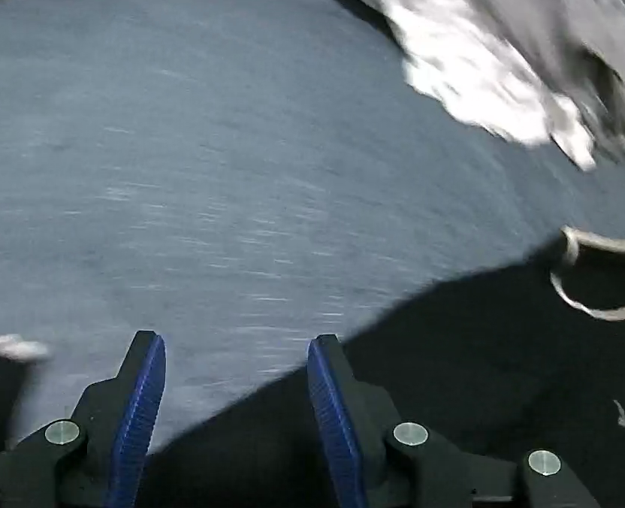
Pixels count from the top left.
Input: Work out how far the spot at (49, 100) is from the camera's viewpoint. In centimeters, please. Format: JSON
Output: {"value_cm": 35}
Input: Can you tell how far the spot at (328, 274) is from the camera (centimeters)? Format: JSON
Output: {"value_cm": 31}
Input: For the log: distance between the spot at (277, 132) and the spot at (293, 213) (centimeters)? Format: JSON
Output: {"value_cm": 9}
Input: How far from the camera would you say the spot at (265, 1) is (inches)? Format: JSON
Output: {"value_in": 21}
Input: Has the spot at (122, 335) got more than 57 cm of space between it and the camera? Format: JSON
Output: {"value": false}
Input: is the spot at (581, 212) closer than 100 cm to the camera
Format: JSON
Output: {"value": true}
